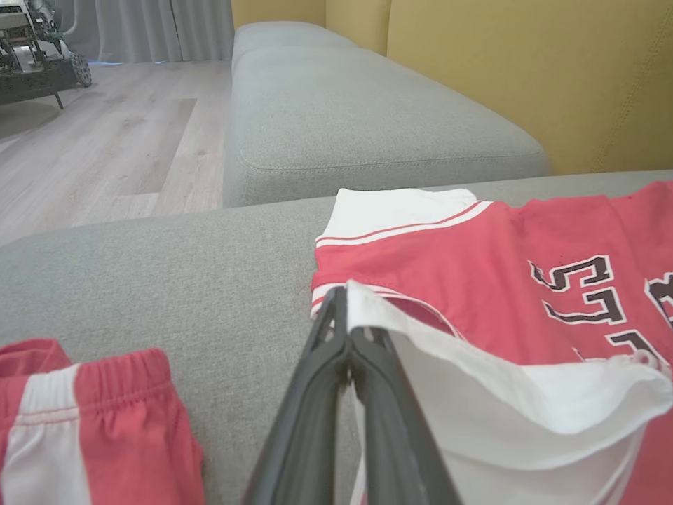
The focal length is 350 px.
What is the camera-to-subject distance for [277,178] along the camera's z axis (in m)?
0.478

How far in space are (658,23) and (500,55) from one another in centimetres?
29.6

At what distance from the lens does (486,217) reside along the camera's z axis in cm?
27.0

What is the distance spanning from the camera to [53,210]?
38.15 inches

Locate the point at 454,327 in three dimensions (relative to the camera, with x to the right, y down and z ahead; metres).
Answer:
(0.065, 0.041, 0.188)

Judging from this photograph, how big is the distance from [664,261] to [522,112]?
0.497 metres

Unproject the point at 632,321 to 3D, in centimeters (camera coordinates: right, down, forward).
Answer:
(18.0, 4.2, 20.0)

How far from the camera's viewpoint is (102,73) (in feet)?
7.492

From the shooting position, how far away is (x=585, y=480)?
12.7cm

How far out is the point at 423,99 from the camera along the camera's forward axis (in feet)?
2.115

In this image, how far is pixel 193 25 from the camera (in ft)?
8.456

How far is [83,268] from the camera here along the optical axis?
0.850 ft

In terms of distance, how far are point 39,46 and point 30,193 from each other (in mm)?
1324

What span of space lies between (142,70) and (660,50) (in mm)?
2855

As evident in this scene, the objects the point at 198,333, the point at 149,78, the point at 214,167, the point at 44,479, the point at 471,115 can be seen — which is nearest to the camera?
the point at 44,479

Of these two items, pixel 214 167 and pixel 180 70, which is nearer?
pixel 214 167

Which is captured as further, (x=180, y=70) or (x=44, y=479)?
(x=180, y=70)

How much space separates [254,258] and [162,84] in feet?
7.628

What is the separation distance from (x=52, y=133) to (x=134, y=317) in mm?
1718

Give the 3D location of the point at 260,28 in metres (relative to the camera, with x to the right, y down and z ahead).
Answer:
(-0.381, -1.120, 1.665)

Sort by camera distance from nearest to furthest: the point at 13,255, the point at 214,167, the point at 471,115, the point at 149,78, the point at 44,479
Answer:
1. the point at 44,479
2. the point at 13,255
3. the point at 471,115
4. the point at 214,167
5. the point at 149,78

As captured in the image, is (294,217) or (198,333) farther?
(294,217)

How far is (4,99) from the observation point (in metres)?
1.610
